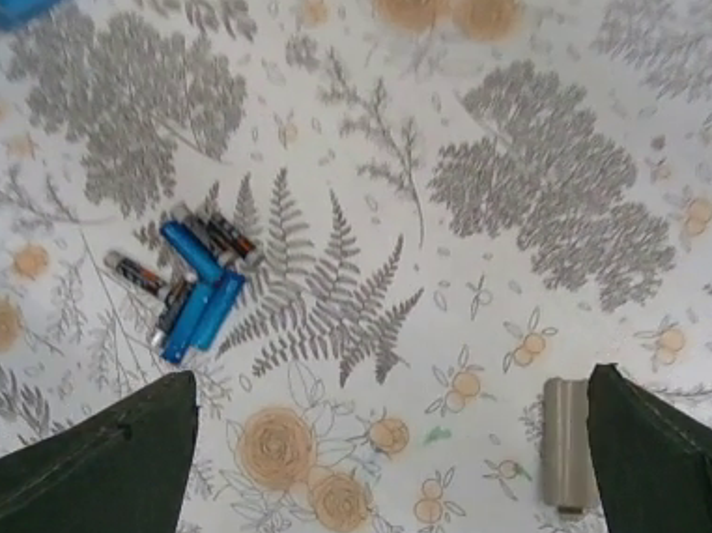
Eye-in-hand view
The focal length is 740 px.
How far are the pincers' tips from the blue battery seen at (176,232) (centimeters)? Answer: Roughly 25.4 cm.
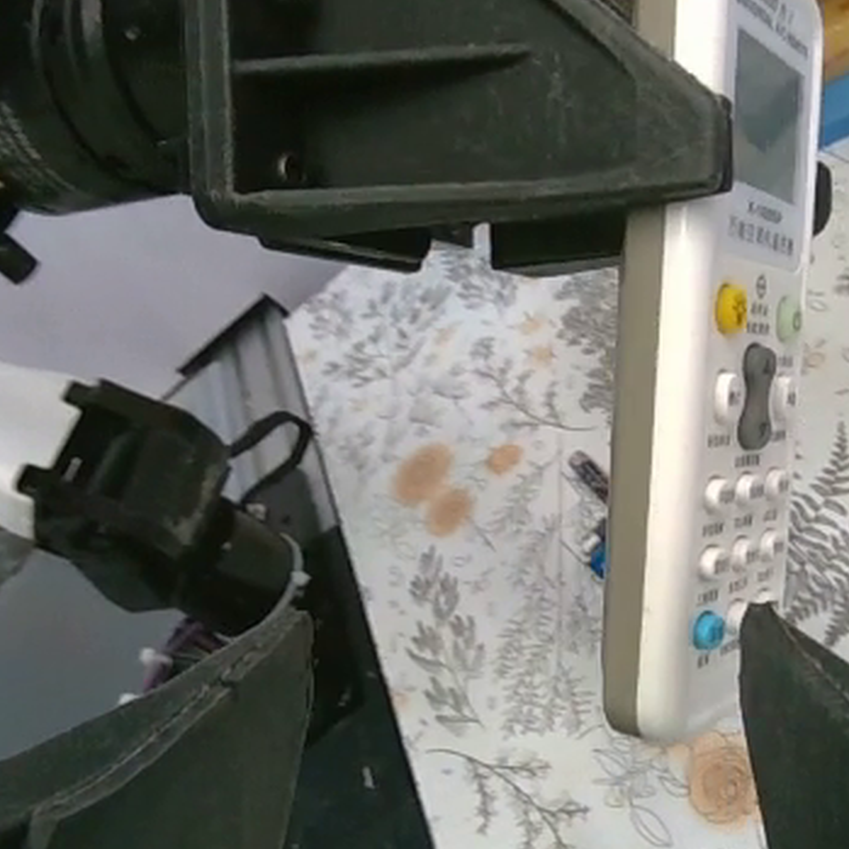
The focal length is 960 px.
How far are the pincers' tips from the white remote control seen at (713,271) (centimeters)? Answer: Roughly 6.3 cm.
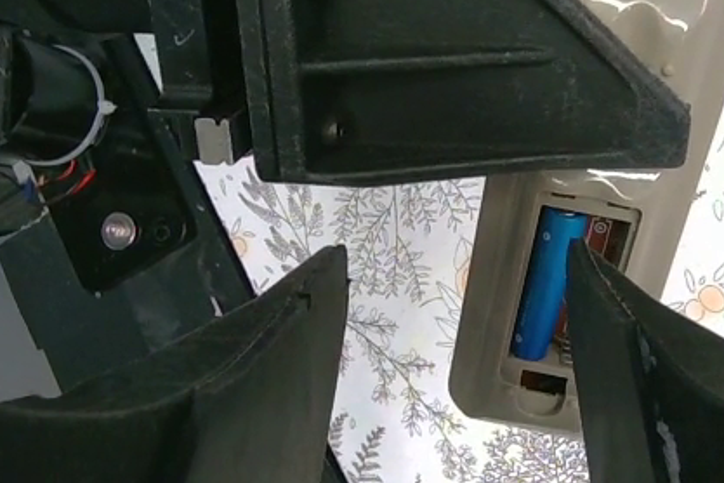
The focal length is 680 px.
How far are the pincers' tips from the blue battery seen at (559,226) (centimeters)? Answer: Roughly 2.7 cm.
